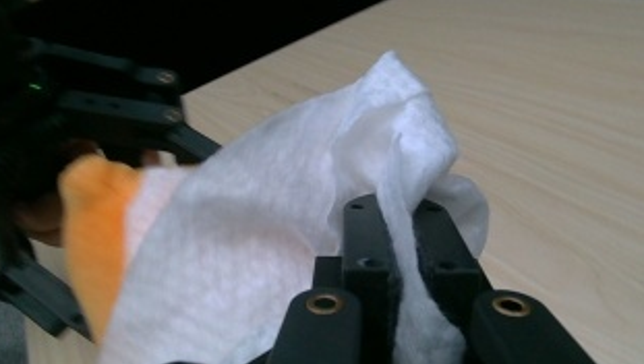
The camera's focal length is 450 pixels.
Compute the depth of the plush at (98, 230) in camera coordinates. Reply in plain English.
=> The depth of the plush at (98, 230) is 0.140 meters.
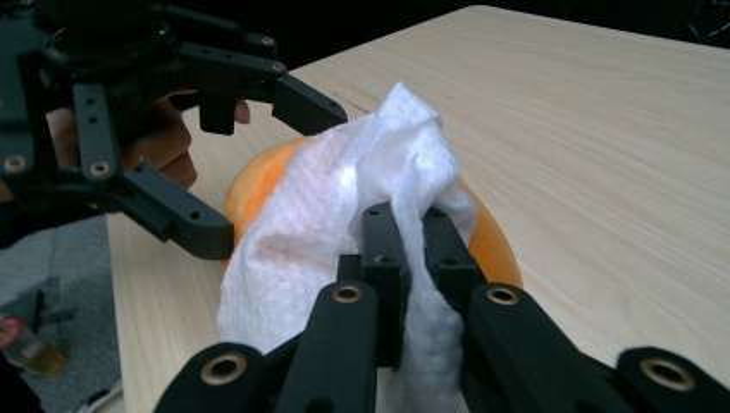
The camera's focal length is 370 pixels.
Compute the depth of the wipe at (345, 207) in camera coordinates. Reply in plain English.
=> The depth of the wipe at (345, 207) is 0.102 meters.
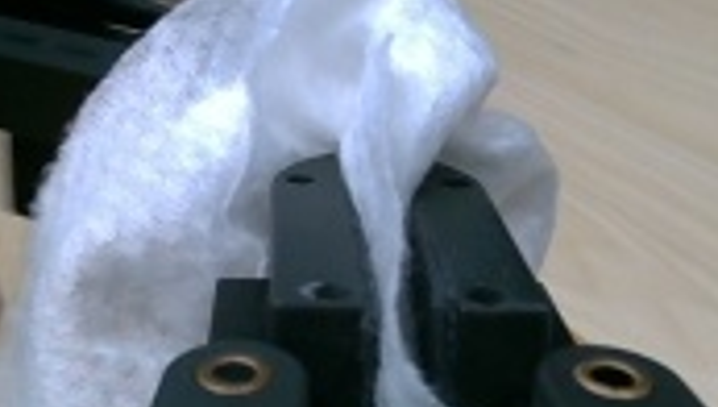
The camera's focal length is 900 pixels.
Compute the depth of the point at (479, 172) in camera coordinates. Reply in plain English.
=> The depth of the point at (479, 172) is 0.101 meters.
